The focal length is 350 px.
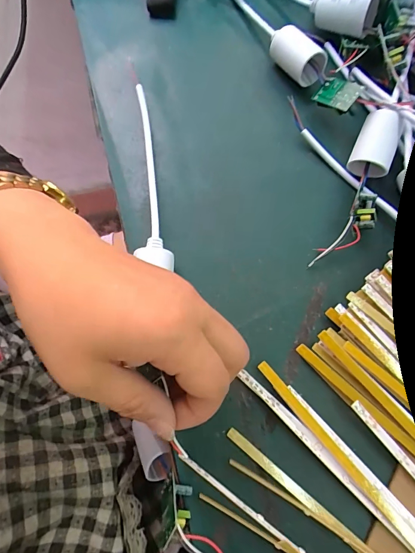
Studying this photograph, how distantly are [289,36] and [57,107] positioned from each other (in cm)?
67.1

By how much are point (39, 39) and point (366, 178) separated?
2.290ft

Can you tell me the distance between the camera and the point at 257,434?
0.223 m

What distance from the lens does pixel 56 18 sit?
24.03 inches

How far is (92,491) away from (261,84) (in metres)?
0.348

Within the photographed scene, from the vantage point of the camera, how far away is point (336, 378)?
0.225 metres

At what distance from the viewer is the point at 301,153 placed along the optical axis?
0.942ft

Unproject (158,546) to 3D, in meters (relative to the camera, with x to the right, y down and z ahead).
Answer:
(-0.039, 0.218, 0.285)

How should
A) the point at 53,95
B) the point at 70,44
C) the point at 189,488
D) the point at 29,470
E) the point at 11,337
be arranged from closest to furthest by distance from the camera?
the point at 189,488
the point at 29,470
the point at 11,337
the point at 70,44
the point at 53,95

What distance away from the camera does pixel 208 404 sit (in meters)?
0.167

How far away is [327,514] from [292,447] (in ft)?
0.127

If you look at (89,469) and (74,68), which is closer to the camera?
(89,469)

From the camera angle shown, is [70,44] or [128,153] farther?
[70,44]

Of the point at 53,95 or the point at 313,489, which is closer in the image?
the point at 313,489

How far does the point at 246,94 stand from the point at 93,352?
253 mm

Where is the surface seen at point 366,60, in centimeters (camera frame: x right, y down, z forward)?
(13.6, -18.4, 30.1)

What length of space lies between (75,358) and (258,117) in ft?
0.790

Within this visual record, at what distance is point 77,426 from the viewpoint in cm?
28.1

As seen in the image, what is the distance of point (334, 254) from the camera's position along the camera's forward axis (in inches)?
10.09

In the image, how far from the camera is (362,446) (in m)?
0.223

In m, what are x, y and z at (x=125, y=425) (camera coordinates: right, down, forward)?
(-0.072, 0.131, 0.309)

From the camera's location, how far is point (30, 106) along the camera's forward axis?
79.2 cm

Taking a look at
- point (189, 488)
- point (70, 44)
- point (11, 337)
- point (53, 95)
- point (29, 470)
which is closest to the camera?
point (189, 488)
